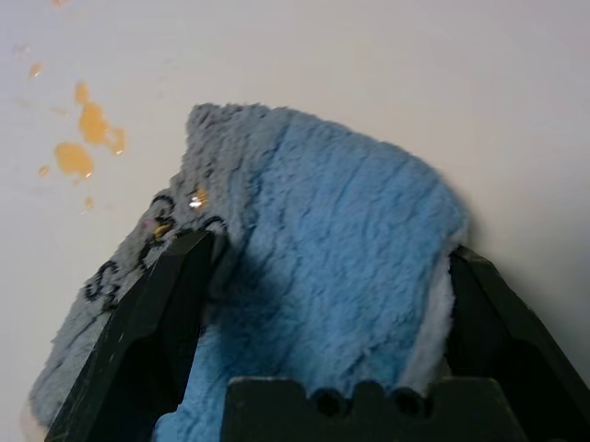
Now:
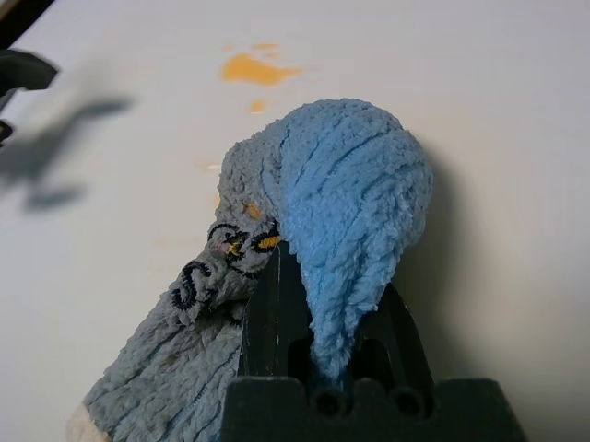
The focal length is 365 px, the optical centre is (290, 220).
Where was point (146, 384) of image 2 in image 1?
moved
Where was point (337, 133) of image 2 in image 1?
moved
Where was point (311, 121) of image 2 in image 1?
moved
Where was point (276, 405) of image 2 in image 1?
on the gripper
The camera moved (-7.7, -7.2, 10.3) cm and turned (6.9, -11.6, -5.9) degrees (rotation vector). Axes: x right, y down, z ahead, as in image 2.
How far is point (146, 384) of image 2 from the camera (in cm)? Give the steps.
Match in image 1: it moved, so can't triangulate
Estimated depth: about 9.5 cm
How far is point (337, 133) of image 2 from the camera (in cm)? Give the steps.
Match in image 1: it moved, so can't triangulate
Estimated depth: about 10.0 cm
